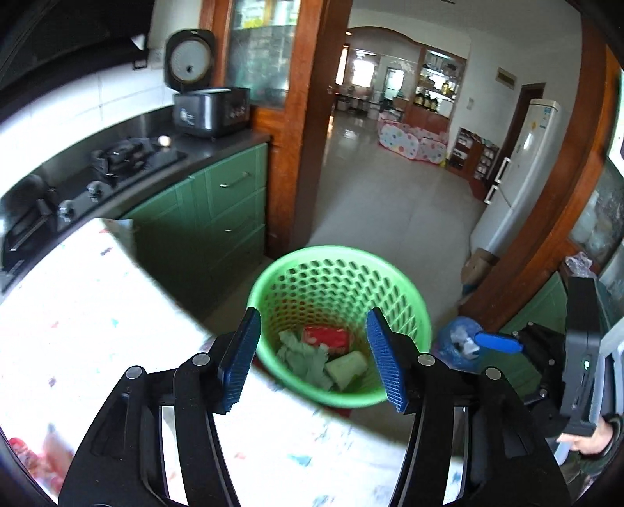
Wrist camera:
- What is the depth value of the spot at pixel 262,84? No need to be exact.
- 87 cm
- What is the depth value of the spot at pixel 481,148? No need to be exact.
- 293 cm
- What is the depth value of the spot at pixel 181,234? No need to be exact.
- 71 cm
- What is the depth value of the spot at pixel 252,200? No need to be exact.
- 102 cm
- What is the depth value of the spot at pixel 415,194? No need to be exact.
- 246 cm
